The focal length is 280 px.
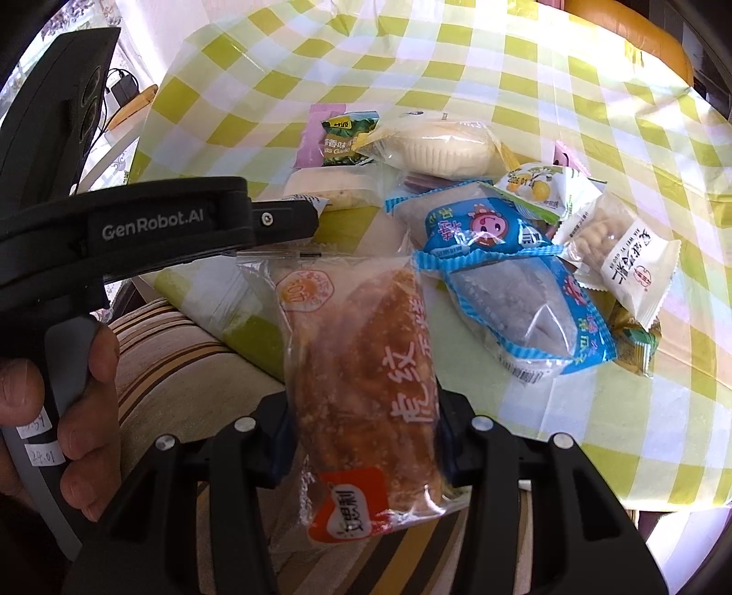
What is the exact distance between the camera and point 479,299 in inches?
4.60

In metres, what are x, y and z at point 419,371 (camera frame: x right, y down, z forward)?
(0.017, 0.022, 0.085)

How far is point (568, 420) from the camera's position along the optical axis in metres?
0.111

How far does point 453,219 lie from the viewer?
0.125 metres

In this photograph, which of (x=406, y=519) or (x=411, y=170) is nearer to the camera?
(x=406, y=519)

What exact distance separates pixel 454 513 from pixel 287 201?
0.157 m

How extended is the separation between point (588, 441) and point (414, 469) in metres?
0.114

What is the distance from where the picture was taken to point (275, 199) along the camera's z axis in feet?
0.715

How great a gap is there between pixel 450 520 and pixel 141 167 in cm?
44.9

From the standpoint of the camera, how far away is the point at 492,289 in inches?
4.55

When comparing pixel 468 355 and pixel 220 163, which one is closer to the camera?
pixel 468 355

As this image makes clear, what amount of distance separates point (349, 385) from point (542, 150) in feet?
0.907

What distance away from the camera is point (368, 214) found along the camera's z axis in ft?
0.627

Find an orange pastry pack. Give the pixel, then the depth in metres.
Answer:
(362, 366), 0.084 metres

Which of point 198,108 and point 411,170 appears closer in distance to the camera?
point 411,170

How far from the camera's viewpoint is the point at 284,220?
0.117 metres

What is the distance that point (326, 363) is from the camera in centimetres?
8.6

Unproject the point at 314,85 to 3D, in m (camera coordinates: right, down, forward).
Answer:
(-0.074, -0.315, 0.318)
